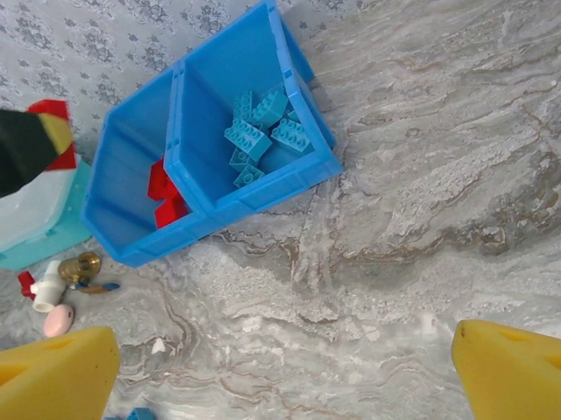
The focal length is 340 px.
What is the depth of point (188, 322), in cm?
39.6
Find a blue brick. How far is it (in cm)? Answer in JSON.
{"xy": [246, 137], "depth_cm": 42.1}
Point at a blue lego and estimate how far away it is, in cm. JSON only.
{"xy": [252, 172], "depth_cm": 42.6}
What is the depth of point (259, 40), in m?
0.455
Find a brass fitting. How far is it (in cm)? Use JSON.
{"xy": [79, 269], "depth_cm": 51.6}
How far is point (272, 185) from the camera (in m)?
0.356
